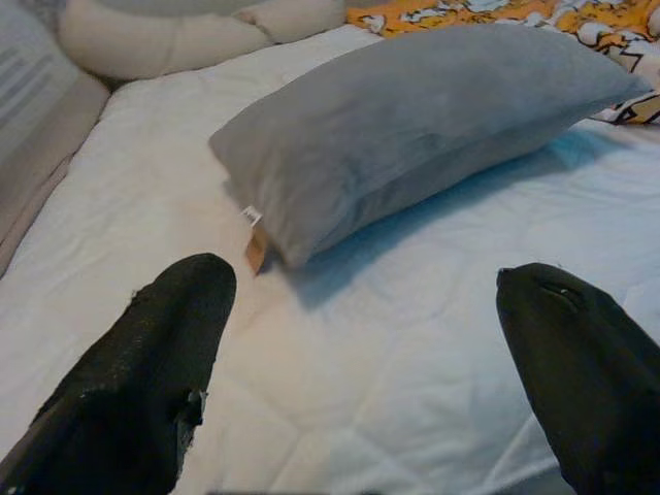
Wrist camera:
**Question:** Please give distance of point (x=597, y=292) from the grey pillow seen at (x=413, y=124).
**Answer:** 29.9 cm

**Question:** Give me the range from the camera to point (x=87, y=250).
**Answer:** 49.6 cm

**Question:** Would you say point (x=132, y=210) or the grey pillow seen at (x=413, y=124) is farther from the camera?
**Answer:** point (x=132, y=210)

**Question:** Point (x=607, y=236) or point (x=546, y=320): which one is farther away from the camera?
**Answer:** point (x=607, y=236)

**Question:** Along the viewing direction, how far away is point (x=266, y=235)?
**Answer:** 37.5 cm

